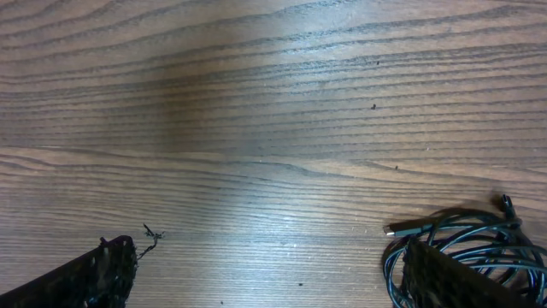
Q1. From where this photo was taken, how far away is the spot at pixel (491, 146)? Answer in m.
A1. I'd say 0.226 metres.

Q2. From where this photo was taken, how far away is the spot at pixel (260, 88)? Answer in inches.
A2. I'd estimate 7.9 inches.

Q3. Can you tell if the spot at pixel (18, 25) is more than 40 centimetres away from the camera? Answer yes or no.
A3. no

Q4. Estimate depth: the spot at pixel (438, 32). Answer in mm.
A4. 193 millimetres or so.

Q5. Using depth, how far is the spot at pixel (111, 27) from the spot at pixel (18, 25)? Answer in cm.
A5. They're about 5.8 centimetres apart.

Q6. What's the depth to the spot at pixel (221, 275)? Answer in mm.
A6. 257 millimetres or so.

